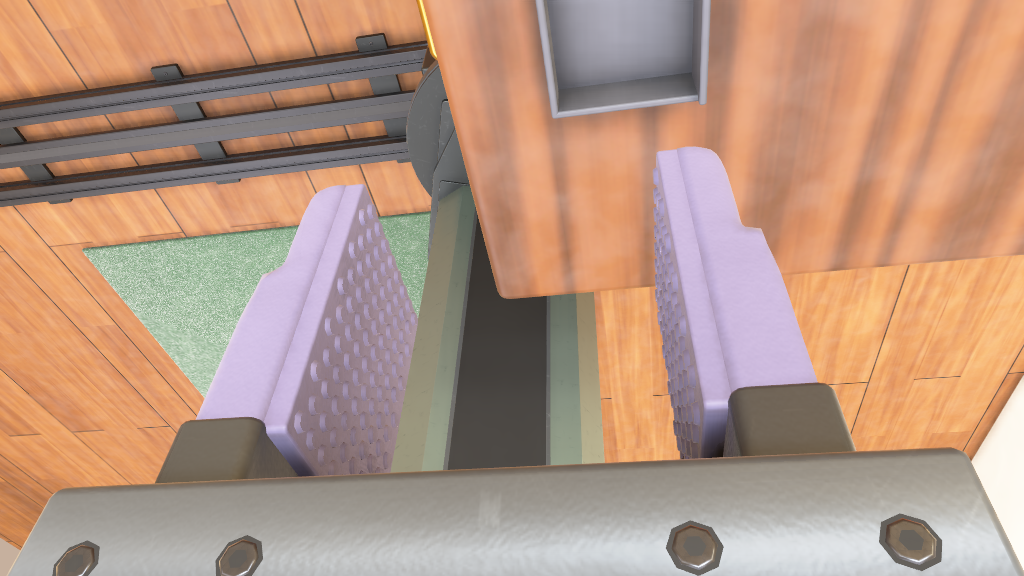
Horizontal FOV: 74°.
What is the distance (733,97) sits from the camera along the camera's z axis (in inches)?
18.65

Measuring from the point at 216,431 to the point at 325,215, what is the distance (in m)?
0.043

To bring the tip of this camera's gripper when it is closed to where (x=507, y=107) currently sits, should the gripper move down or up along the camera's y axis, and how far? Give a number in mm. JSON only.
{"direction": "up", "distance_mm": 122}

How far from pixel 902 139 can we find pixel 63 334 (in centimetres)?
228.6

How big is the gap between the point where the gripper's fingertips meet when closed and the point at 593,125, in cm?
38.4

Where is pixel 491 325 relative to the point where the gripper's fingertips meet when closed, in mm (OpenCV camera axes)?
(-33, 66, 910)

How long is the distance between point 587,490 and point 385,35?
1400mm

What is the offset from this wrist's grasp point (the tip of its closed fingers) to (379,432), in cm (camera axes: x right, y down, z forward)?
(-2.5, 3.3, -1.3)

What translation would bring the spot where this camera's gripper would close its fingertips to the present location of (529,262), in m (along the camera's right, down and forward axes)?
(0.013, -0.014, 0.464)

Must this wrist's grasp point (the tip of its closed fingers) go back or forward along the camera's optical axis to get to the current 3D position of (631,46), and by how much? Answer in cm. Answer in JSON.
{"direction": "forward", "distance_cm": 31.4}

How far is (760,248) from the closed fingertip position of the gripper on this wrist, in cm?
5.0

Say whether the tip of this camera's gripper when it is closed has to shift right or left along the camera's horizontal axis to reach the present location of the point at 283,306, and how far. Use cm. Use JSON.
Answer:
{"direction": "left", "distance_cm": 3.6}

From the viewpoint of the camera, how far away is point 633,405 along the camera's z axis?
2206 millimetres

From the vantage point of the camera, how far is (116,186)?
1.591 meters

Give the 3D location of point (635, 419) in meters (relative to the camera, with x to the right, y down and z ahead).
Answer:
(0.413, 0.440, 2.263)

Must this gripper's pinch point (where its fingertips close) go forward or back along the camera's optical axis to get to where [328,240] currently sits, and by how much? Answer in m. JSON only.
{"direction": "back", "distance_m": 0.020}

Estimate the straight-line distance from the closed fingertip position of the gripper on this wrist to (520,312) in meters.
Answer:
0.938

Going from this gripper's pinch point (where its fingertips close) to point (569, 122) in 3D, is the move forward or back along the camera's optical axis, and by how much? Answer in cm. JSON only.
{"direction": "forward", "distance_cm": 36.2}

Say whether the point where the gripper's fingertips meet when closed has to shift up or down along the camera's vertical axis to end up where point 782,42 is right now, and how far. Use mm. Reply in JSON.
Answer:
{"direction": "up", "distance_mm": 153}

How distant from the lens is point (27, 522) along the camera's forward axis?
9.955ft
